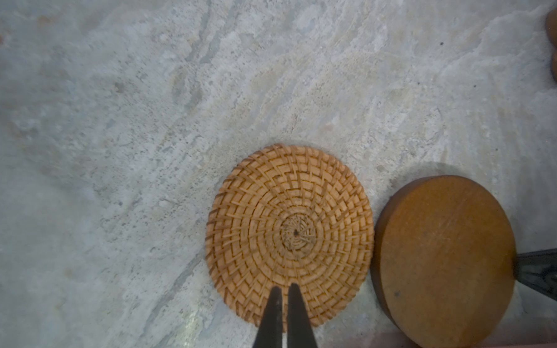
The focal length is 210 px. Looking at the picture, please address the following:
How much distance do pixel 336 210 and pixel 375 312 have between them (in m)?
0.073

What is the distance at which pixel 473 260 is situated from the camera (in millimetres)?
141

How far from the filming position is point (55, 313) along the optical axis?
0.113 meters

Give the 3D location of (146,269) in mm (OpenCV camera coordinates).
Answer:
(-76, 51, 121)

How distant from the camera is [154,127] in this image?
12.6 cm

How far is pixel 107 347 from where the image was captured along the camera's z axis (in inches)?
4.53

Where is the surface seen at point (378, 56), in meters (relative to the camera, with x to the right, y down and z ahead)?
(0.073, -0.080, 0.153)

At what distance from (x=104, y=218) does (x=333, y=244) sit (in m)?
0.134

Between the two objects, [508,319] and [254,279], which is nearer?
[254,279]

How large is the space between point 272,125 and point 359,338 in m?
0.144

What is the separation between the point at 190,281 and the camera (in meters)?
0.124

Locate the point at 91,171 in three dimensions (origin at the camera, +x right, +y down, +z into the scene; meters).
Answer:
(-0.105, -0.001, 0.120)

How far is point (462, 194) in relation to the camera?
0.468 feet

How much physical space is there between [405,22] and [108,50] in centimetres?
20.3

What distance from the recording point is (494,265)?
144mm

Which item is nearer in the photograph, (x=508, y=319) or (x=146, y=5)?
(x=146, y=5)

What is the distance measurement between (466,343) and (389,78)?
0.179 meters

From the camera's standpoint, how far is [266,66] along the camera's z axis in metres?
0.140

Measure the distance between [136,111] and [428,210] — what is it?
7.60 inches

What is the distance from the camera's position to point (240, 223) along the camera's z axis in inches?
4.92

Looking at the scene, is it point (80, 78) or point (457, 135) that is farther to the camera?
point (457, 135)
